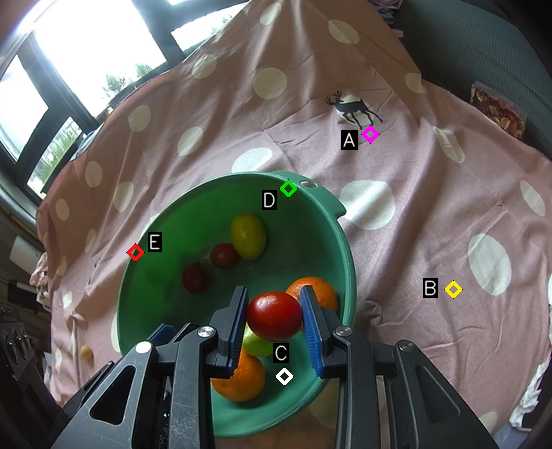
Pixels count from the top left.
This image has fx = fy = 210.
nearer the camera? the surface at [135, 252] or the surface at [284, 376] the surface at [284, 376]
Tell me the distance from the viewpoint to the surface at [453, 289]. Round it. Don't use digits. fourteen centimetres
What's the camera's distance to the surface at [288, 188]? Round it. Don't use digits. sixteen centimetres
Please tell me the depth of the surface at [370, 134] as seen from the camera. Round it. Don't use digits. twenty-seven centimetres
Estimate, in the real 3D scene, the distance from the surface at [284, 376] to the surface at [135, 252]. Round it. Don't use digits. eighteen centimetres
